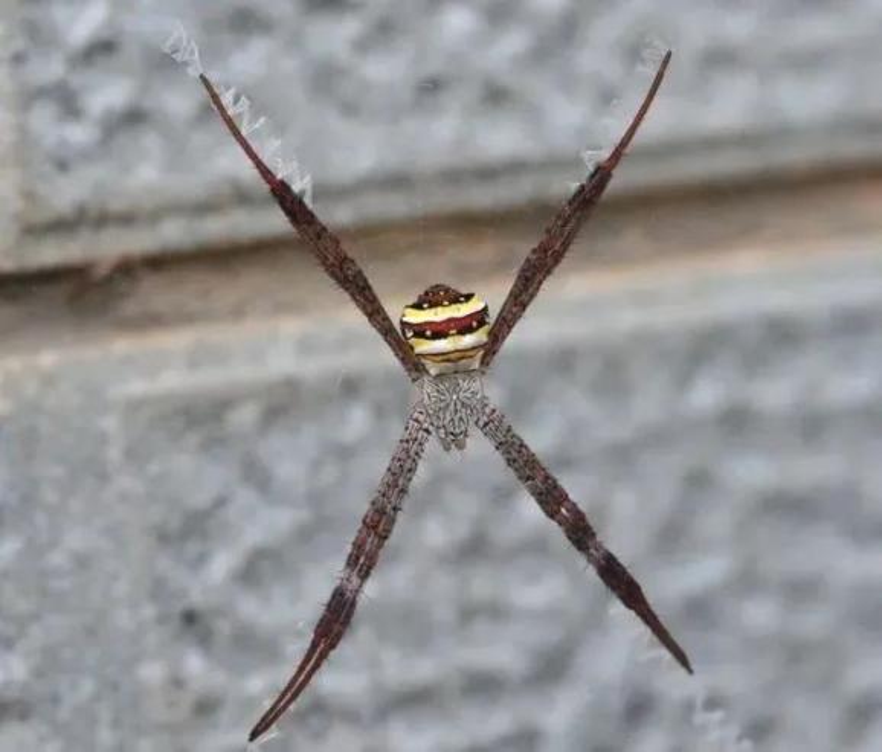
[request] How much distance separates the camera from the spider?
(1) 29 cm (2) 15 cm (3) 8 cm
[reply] 2
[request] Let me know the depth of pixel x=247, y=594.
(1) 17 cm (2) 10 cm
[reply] 1
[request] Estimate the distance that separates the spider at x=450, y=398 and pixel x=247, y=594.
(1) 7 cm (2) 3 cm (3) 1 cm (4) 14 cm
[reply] 2
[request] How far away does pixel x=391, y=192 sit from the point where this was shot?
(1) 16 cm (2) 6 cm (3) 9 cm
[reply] 1
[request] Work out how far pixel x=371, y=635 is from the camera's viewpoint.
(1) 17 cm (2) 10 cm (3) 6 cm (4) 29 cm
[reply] 1
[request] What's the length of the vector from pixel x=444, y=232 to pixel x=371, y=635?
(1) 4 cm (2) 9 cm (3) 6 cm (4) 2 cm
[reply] 1
